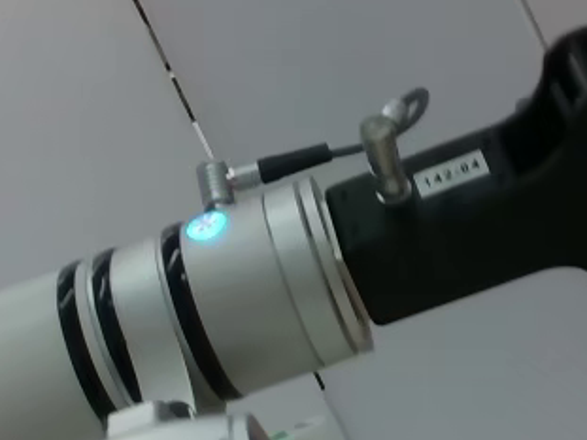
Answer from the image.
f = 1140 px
[INFO] lens-to-spot at (x=514, y=427) distance: 806 mm
[INFO] the spot at (x=253, y=17) depth from viewpoint: 865 mm
[INFO] the spot at (x=123, y=374) distance to camera: 356 mm
[INFO] the spot at (x=478, y=246) z distance from camera: 348 mm
[INFO] line length the spot at (x=287, y=303) to the spot at (x=478, y=246): 60 mm
